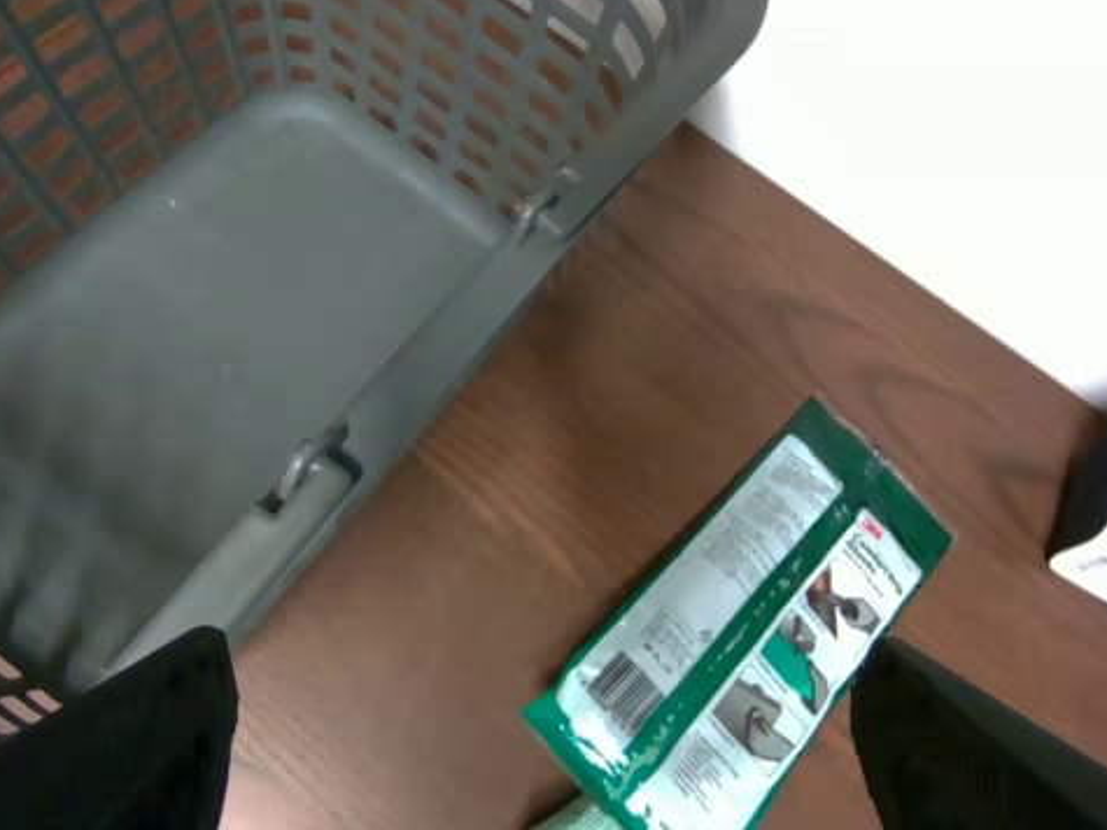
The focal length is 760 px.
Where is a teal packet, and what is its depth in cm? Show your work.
Pixel: (679, 714)
Edge pixels: (666, 564), (829, 711)
Span in pixels = sqrt((829 - 666)^2 + (711 - 564)^2) = 219 px
Physical span ≈ 13.2 cm
Depth = focal length * physical span / span in pixels = 760 * 13.2 / 219 = 45.8 cm
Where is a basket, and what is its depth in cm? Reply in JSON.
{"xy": [276, 185], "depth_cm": 50.1}
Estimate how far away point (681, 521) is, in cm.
49.5
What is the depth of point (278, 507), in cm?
18.6
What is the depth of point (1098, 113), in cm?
43.1
